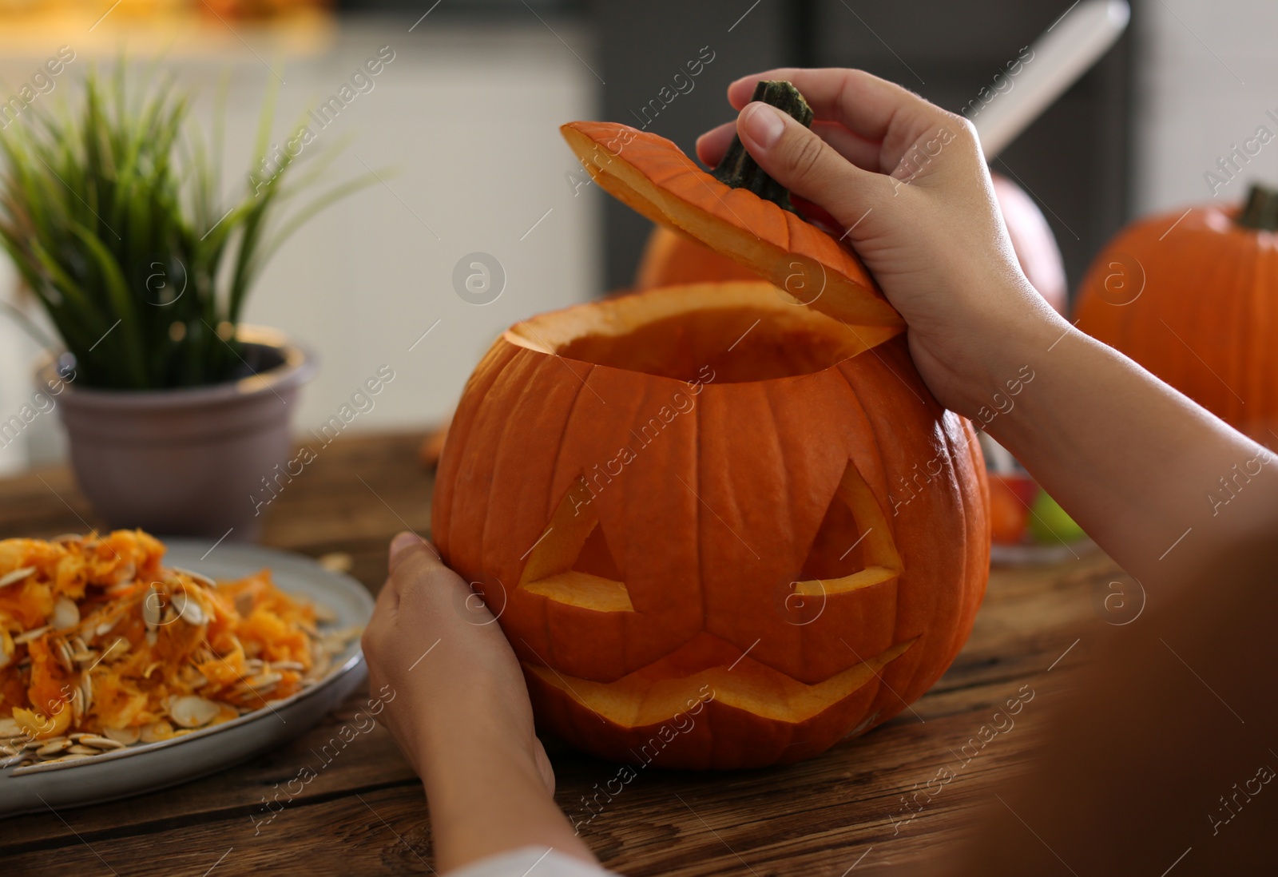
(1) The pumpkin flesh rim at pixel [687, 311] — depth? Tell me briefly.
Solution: About 648 millimeters from the camera.
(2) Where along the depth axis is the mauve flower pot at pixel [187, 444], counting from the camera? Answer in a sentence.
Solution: It's roughly 762 millimeters from the lens.
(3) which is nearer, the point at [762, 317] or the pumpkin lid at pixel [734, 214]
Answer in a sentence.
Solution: I'd say the pumpkin lid at pixel [734, 214].
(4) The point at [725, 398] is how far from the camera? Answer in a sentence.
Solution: Its depth is about 553 millimeters.
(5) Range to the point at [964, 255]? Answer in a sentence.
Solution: That's 565 millimeters.
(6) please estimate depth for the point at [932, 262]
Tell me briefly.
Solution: Maybe 562 millimeters.
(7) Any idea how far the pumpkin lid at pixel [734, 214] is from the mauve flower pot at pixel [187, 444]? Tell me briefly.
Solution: Roughly 365 millimeters in a straight line.
